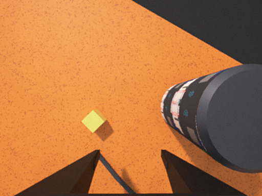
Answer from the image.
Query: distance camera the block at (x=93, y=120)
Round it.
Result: That's 19 centimeters.
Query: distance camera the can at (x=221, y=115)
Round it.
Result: That's 9 centimeters.
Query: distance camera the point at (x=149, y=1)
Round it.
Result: That's 95 centimeters.
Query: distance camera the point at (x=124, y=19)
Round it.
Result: That's 21 centimeters.
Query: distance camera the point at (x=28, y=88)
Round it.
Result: That's 21 centimeters.
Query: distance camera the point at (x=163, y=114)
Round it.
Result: That's 19 centimeters.
